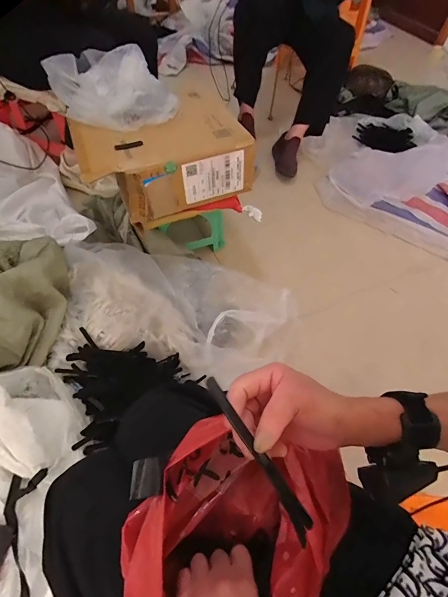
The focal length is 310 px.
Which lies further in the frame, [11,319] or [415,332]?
[415,332]

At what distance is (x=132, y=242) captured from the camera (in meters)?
0.887

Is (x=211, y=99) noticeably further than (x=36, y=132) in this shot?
Yes

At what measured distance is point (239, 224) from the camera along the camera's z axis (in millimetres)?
1104

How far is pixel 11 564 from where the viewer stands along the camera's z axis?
0.445 m

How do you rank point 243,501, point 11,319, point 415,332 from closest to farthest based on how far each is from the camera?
1. point 243,501
2. point 11,319
3. point 415,332

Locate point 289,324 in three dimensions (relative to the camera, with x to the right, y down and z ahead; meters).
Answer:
(0.180, 0.072, 0.856)

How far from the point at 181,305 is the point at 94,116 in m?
0.507

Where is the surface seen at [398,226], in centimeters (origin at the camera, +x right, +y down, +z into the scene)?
(63.2, -26.0, 112.5)

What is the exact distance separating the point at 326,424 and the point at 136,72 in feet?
2.889

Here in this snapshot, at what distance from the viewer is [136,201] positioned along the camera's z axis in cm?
72.1

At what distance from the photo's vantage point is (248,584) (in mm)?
265

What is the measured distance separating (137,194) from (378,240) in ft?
2.683

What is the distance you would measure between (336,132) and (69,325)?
1.438 meters

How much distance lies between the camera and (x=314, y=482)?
12.06 inches

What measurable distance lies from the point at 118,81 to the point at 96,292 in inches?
19.64

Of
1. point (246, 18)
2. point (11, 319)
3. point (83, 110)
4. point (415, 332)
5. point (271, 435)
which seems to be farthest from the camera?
point (246, 18)

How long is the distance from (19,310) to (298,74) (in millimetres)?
1767

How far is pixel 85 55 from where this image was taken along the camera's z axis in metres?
0.803

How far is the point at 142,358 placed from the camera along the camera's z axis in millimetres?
710

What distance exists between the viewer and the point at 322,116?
1.268m

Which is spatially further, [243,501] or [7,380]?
[7,380]

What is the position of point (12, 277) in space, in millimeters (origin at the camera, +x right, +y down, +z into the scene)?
(-424, -41, 621)
